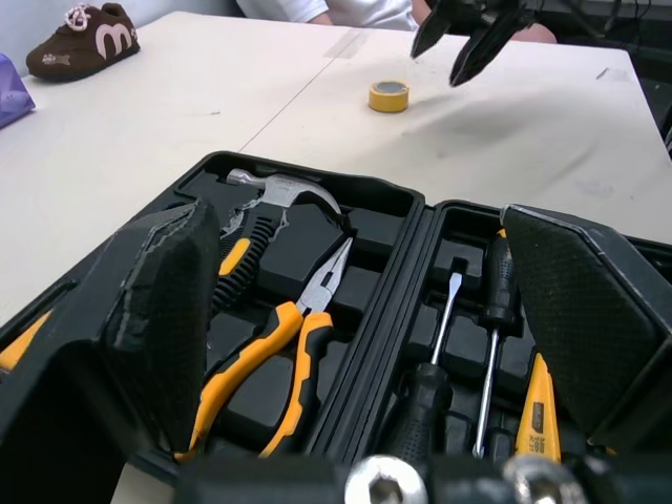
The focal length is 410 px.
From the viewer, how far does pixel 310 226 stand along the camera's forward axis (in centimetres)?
28.5

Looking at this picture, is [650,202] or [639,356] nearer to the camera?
[639,356]

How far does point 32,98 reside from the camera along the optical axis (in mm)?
583

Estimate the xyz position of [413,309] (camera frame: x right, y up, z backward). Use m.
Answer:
(0.043, -0.033, -0.231)

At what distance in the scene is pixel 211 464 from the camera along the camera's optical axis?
1.91 inches

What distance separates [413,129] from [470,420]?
342 millimetres

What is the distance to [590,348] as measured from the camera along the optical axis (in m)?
0.067

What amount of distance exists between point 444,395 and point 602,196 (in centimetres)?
26.5

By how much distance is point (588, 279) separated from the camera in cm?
6.7

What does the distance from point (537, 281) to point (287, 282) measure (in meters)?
0.180

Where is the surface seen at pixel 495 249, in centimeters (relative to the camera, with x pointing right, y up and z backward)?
(10.3, 0.1, -26.5)

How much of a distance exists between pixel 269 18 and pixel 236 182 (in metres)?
0.760

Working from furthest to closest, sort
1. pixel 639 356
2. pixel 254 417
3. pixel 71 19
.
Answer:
pixel 71 19
pixel 254 417
pixel 639 356

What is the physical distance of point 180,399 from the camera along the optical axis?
2.71 inches

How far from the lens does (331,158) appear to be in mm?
419

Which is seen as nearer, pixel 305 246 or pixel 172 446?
pixel 172 446

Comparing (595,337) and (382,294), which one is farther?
(382,294)

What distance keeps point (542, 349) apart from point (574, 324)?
0.013 meters

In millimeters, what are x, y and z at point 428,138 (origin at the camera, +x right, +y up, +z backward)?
(100, 120, -441)

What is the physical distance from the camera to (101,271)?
0.201ft

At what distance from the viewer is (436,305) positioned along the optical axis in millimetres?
252

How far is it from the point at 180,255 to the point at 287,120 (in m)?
0.441

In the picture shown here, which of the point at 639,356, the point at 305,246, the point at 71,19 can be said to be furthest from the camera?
the point at 71,19
